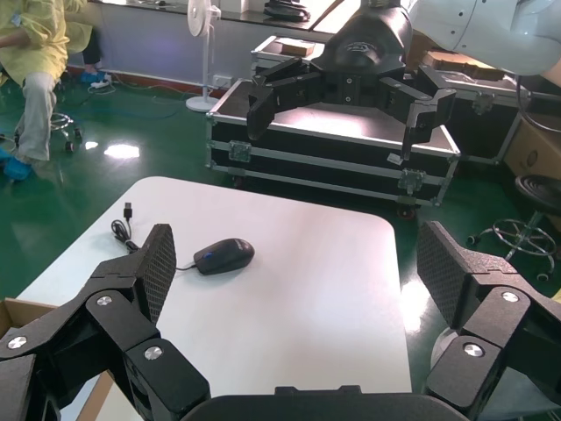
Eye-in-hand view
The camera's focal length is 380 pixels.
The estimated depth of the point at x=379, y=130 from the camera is 2115 mm.
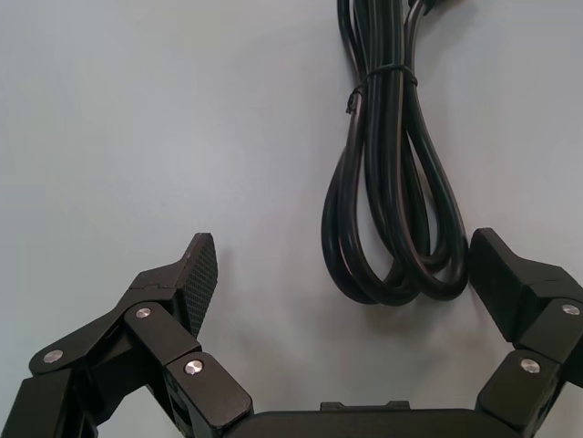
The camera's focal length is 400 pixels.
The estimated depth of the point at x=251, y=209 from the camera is 185 mm.
